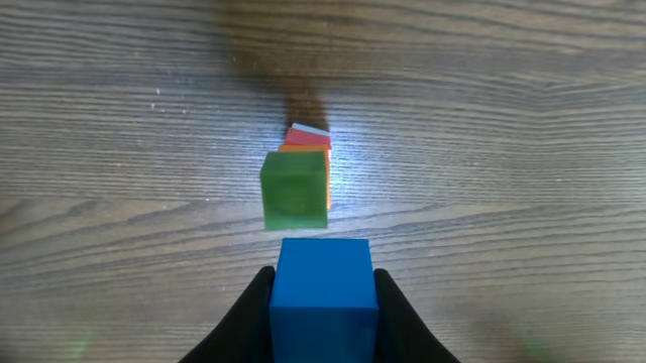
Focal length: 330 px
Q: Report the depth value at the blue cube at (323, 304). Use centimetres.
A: 8.0 centimetres.
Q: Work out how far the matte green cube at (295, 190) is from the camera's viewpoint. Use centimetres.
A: 13.4 centimetres.
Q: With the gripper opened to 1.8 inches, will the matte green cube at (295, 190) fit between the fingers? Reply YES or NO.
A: YES.
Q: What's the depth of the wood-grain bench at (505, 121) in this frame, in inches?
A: 8.9 inches.
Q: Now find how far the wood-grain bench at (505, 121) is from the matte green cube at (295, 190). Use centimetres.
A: 17.2 centimetres.
